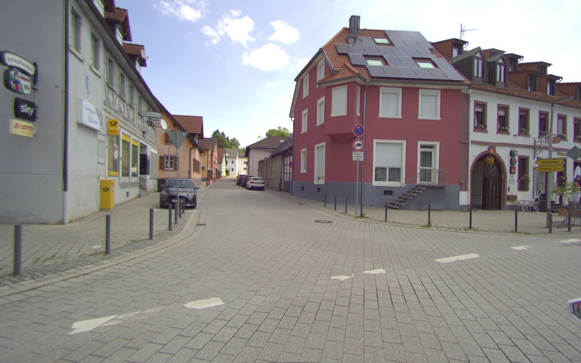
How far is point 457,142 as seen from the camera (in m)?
19.3

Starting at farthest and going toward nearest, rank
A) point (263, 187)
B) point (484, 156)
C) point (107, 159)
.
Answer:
point (263, 187) → point (484, 156) → point (107, 159)

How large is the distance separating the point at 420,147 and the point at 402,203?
4083 millimetres

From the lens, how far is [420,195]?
18.0 metres

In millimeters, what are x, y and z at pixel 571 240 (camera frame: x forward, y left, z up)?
(9139, -8542, -1690)

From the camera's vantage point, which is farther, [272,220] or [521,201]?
[521,201]

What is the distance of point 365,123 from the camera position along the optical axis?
1878 cm

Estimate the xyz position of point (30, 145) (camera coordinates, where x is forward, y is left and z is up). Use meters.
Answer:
(9.12, 8.02, 1.13)

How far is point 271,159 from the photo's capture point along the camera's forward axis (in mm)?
38479

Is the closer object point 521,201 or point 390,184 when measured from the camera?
point 390,184

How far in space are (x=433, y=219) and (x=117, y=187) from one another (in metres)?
15.3

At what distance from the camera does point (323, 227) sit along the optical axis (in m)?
9.90

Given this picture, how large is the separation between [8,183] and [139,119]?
12462 millimetres

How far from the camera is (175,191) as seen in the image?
14.7 meters

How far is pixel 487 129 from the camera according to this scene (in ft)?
66.8

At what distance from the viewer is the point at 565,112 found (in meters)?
23.8

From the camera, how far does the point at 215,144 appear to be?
79.7m

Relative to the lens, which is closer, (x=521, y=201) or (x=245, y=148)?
(x=521, y=201)

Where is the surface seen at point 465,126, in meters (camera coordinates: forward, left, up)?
(19.47, -11.30, 3.57)

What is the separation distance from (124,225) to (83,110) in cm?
461

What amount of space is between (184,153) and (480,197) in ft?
95.6

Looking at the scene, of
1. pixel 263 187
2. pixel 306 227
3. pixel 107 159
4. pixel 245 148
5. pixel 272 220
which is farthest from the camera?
pixel 245 148

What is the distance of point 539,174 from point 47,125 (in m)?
30.2
